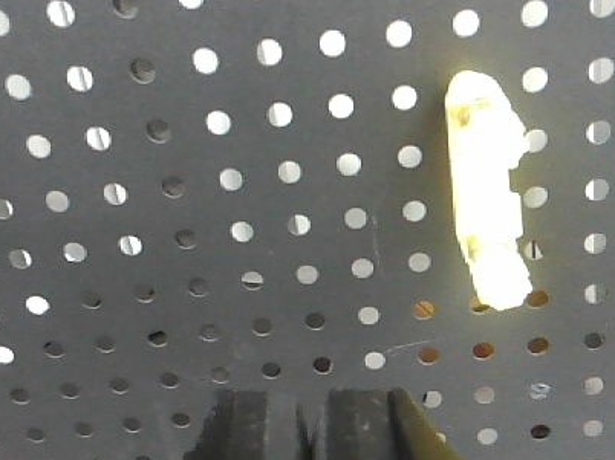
Operator: Depth order question: does the spot at (256, 364) come after the spot at (461, 216) going away from the camera? Yes or no?
Robot: yes
Operator: How far is the spot at (78, 197) from me, looking through this camera?
Robot: about 209 millimeters
Operator: The spot at (106, 375) or the spot at (173, 22): which one is nearer the camera?
Robot: the spot at (173, 22)
Operator: Camera-to-spot at (598, 306) range?
Robot: about 216 millimeters
Operator: Roughly how far is the spot at (78, 197) from the spot at (461, 216) in the actual scene?
Robot: about 103 millimeters
